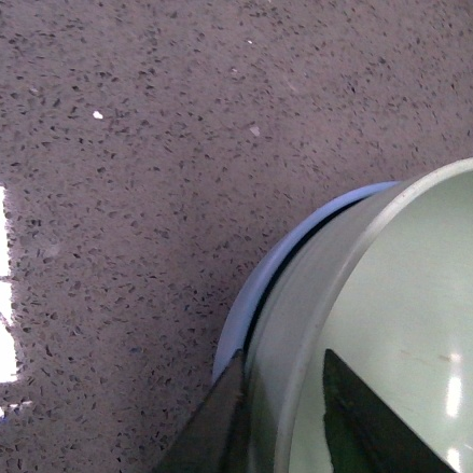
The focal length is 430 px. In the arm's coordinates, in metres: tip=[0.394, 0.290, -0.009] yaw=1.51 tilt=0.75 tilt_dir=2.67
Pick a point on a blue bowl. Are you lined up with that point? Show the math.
Blue bowl: at (261, 292)
Where the gripper would land if it went straight down: (273, 359)
Error right in the image ≈ 0.001 m
Error up in the image ≈ 0.016 m
Image right, in the arm's axes = (cos(yaw), sin(yaw)) = (cos(1.51), sin(1.51)) = (0.061, 0.998)
Image up, in the arm's axes = (-sin(yaw), cos(yaw)) = (-0.998, 0.061)
Move = error right · image right + error up · image up = 0.001 · (0.061, 0.998) + 0.016 · (-0.998, 0.061) = (-0.016, 0.002) m
Target = tip + move = (0.394, 0.290) + (-0.016, 0.002) = (0.378, 0.292) m
Length of the move = √((-0.016)² + 0.002²) = 0.016 m
Lined up (within 0.02 m)? 0.016 < 0.02, so yes
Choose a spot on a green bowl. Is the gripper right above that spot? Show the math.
Green bowl: at (455, 324)
Where the gripper would land if it went straight down: (273, 359)
Error right in the image ≈ 0.096 m
Error up in the image ≈ 0.010 m
Image right, in the arm's axes = (cos(yaw), sin(yaw)) = (cos(1.51), sin(1.51)) = (0.061, 0.998)
Image up, in the arm's axes = (-sin(yaw), cos(yaw)) = (-0.998, 0.061)
Move = error right · image right + error up · image up = 0.096 · (0.061, 0.998) + 0.010 · (-0.998, 0.061) = (-0.004, 0.096) m
Target = tip + move = (0.394, 0.290) + (-0.004, 0.096) = (0.390, 0.386) m
Length of the move = √((-0.004)² + 0.096²) = 0.096 m
Lined up (within 0.02 m)? 0.096 ≥ 0.02, so no
